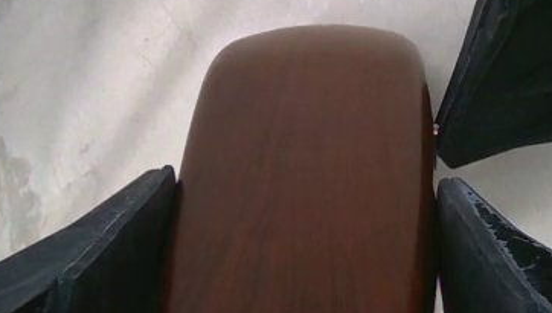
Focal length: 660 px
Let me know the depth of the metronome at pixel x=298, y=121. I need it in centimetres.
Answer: 14.9 centimetres
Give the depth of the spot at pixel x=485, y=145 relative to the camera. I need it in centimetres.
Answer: 23.2 centimetres
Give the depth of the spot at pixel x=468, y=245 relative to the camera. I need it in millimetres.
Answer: 107 millimetres
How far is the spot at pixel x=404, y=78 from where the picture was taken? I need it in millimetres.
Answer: 156 millimetres
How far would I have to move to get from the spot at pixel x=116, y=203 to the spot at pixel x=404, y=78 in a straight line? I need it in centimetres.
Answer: 7.3 centimetres
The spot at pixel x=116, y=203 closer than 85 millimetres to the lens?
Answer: No
